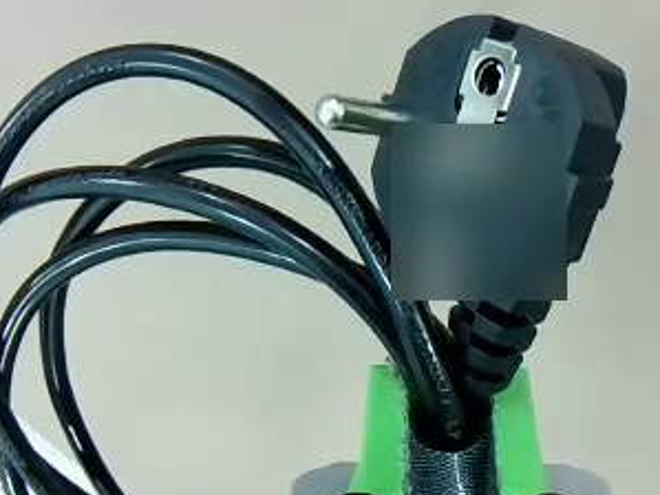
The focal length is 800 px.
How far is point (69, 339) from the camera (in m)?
0.402
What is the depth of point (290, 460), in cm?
42.5
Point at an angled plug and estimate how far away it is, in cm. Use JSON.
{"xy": [504, 149], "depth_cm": 10.3}
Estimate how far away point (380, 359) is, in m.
0.404
